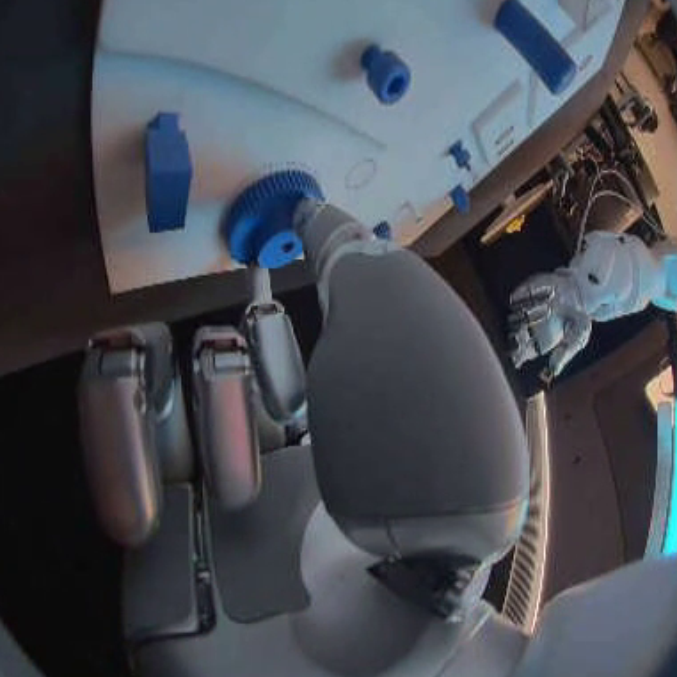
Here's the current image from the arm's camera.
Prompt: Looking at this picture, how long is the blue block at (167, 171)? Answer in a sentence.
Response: The physical length of the blue block at (167, 171) comes to roughly 3.2 cm.

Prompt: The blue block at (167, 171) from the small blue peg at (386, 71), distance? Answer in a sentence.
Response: As the crow flies, the blue block at (167, 171) to the small blue peg at (386, 71) is 6.7 cm.

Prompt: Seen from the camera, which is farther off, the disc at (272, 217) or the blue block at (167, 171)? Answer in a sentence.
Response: Seen from the camera, of the disc at (272, 217) and the blue block at (167, 171) the further one is the disc.

